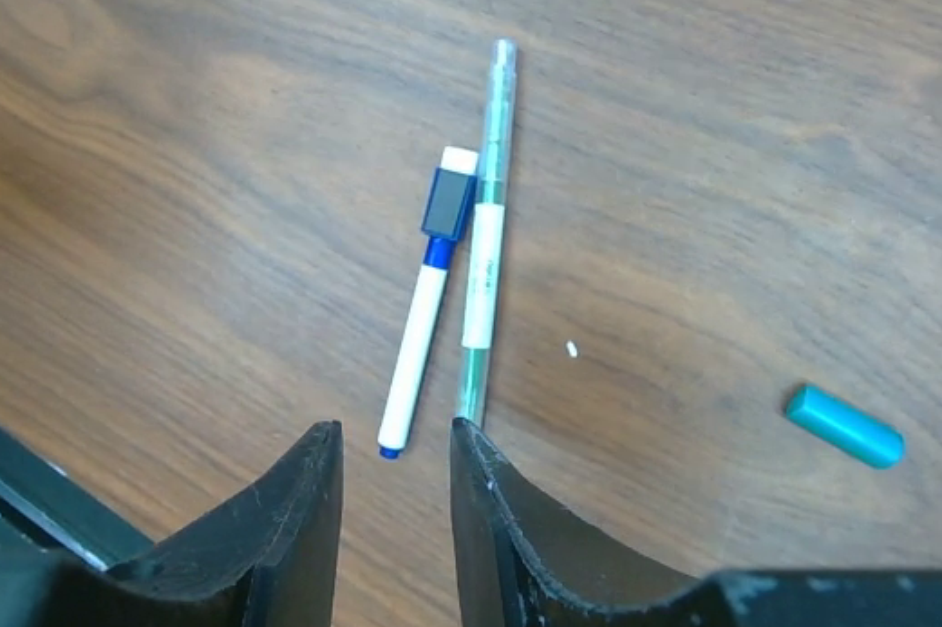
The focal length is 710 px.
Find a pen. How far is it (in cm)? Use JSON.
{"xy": [451, 190], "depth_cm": 23.5}
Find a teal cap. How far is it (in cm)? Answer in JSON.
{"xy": [821, 412], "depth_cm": 21.0}
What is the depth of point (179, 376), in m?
0.291
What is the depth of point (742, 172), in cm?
21.8
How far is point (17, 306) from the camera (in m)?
0.314
